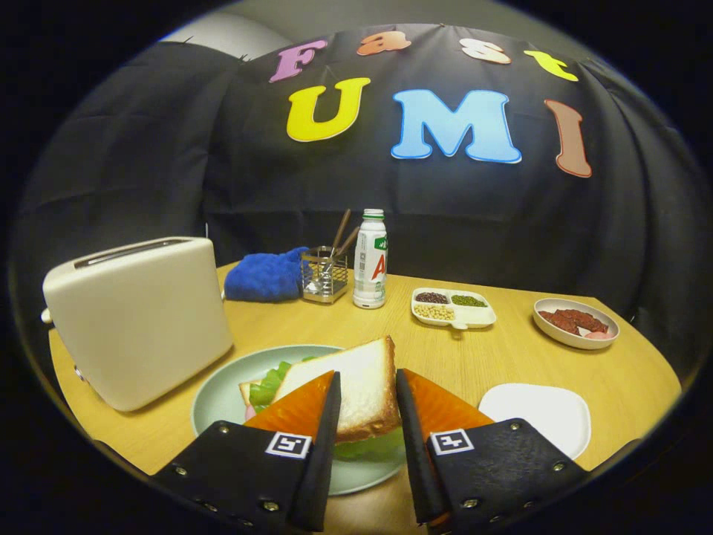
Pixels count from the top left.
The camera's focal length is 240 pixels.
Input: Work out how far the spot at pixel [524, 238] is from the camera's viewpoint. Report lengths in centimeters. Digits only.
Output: 54.0
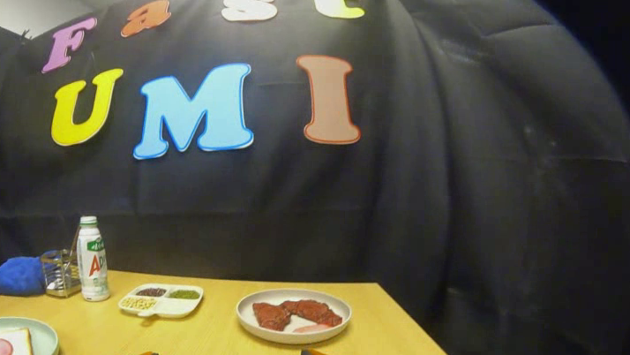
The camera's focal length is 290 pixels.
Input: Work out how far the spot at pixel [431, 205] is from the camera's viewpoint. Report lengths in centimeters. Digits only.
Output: 65.0
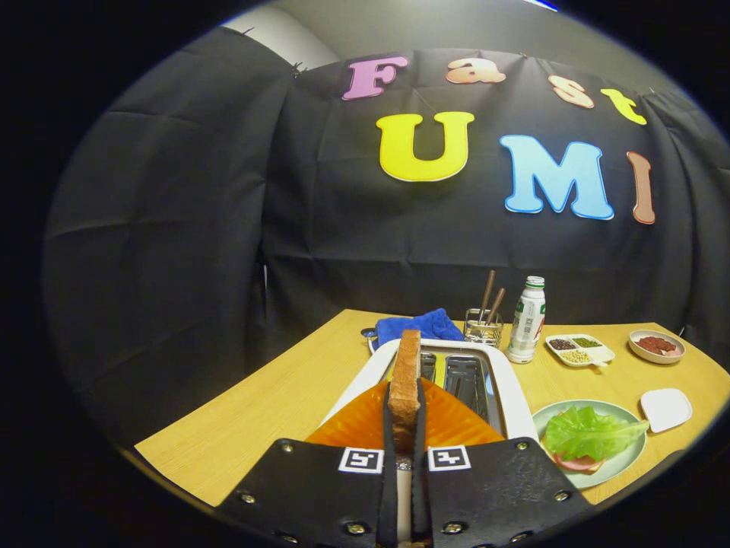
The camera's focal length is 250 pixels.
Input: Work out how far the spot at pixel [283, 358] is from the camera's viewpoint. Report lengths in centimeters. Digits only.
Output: 48.4
